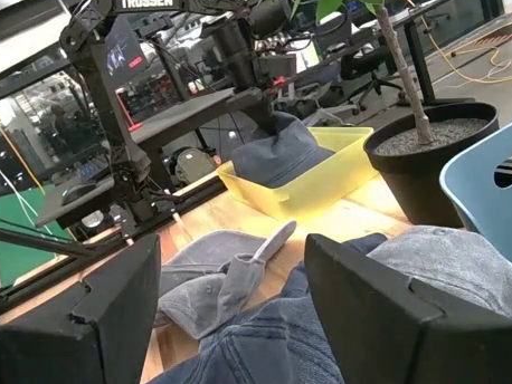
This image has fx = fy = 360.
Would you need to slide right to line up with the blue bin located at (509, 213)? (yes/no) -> yes
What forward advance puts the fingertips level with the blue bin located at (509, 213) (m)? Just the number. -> 0.14
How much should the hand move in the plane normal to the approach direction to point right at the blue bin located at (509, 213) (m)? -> 0.21 to the right and 0.05 down
